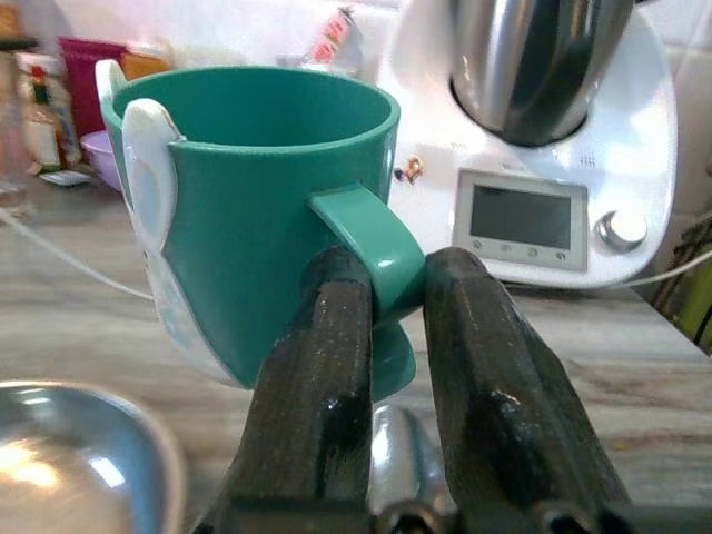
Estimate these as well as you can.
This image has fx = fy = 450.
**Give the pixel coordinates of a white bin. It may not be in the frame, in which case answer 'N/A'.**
N/A

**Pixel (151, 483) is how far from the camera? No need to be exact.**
roughly 18 cm

